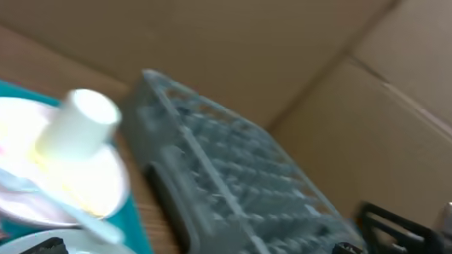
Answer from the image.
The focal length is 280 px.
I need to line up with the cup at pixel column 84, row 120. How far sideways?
Left by 12.1cm.
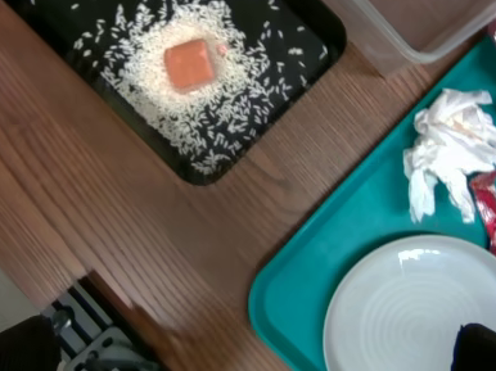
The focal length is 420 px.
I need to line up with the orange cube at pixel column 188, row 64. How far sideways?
Left by 5.9cm.
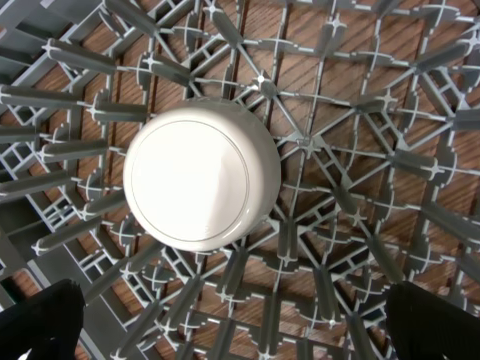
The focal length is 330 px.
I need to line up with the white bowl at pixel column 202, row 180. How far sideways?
Left by 2.2cm.
